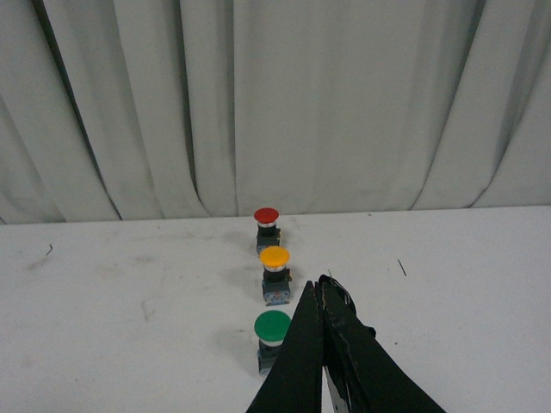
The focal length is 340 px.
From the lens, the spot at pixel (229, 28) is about 0.46 metres away.
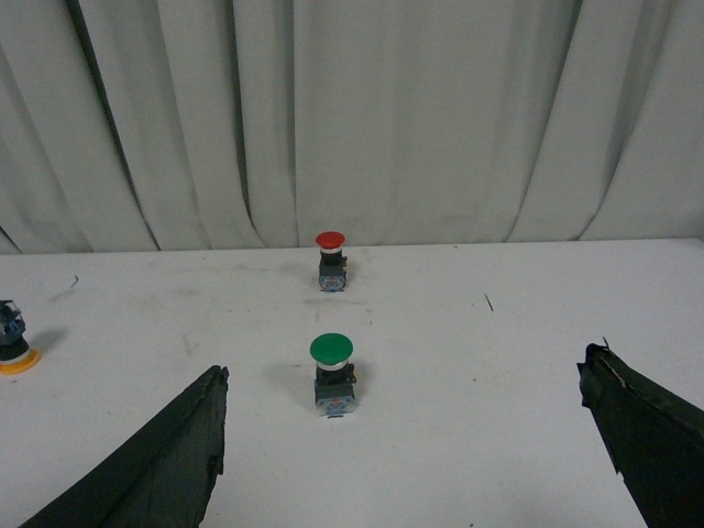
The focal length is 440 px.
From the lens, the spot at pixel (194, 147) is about 0.59 metres away.
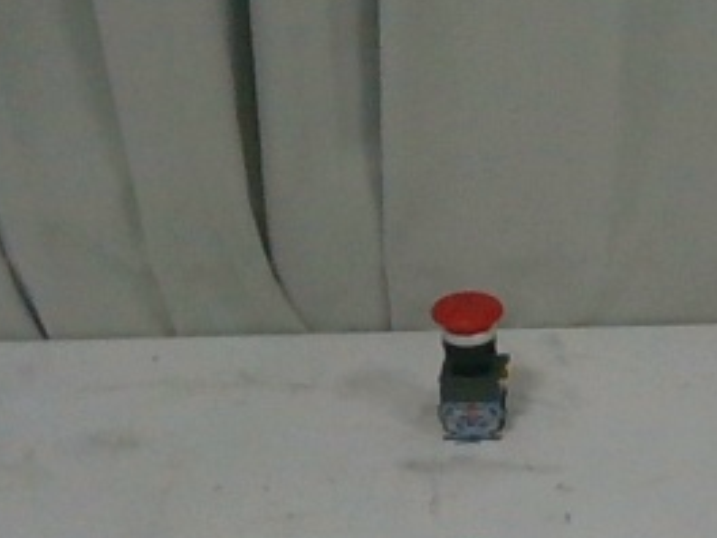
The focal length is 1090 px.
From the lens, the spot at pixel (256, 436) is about 0.61 metres away.
